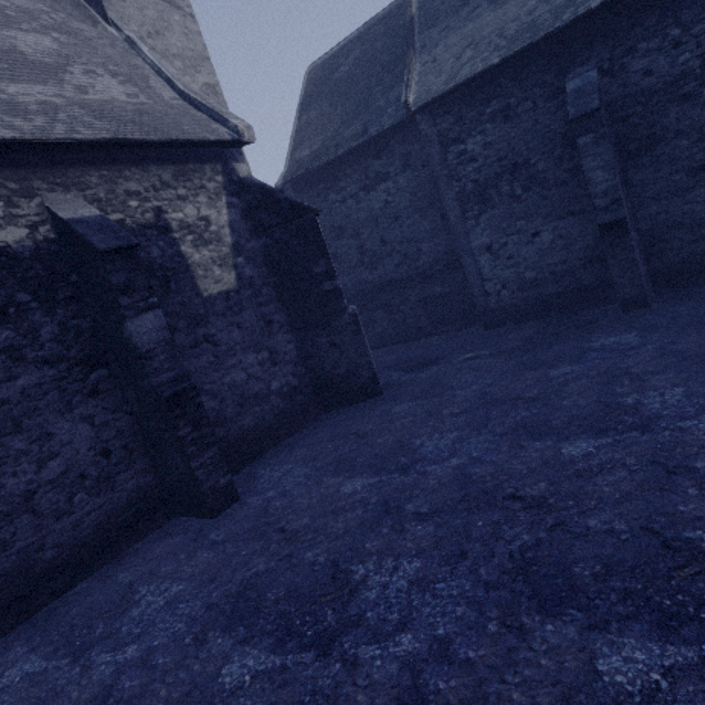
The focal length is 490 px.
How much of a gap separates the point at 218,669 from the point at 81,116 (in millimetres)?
9294

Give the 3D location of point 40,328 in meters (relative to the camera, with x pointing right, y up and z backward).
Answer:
(-5.04, 0.39, -7.89)

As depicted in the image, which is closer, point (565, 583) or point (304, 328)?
point (565, 583)

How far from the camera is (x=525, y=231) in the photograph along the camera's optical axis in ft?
44.8

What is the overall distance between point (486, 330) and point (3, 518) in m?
12.7

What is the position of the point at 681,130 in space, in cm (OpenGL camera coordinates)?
(752, 509, -1099)

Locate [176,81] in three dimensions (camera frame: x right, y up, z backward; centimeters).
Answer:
(-434, 668, -1179)

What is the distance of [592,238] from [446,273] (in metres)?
4.76

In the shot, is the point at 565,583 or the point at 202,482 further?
the point at 202,482

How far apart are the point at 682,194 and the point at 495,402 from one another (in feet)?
23.9

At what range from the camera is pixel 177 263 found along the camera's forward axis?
32.7 feet

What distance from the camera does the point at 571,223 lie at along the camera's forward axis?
12939 millimetres

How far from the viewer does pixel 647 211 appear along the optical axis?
1188 cm

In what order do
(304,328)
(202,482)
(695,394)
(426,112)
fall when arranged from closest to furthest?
1. (695,394)
2. (202,482)
3. (304,328)
4. (426,112)

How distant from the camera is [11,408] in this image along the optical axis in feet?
24.4

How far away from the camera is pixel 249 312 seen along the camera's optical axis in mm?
11200

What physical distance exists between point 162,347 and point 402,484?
14.9 ft

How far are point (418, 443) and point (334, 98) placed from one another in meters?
14.6

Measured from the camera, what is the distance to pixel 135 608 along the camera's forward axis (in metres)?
6.48

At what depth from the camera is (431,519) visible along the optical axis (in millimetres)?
6045

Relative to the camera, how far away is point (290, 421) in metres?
11.6

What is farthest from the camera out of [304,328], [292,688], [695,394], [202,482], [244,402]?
[304,328]

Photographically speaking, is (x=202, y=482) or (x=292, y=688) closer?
(x=292, y=688)
